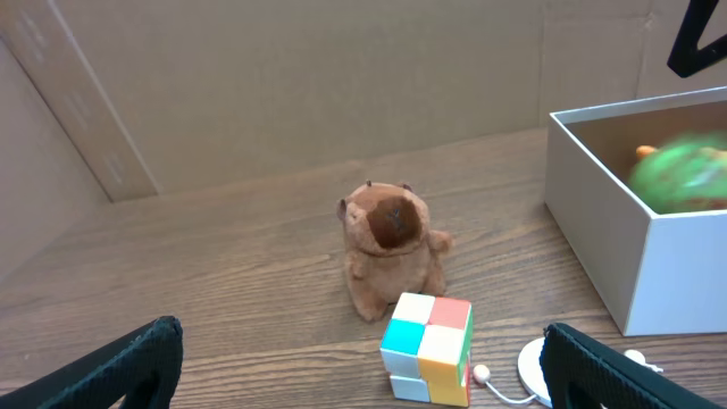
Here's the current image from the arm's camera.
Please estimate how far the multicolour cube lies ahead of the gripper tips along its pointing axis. 0.100 m
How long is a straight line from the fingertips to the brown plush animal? 0.186 m
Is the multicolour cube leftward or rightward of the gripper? Right
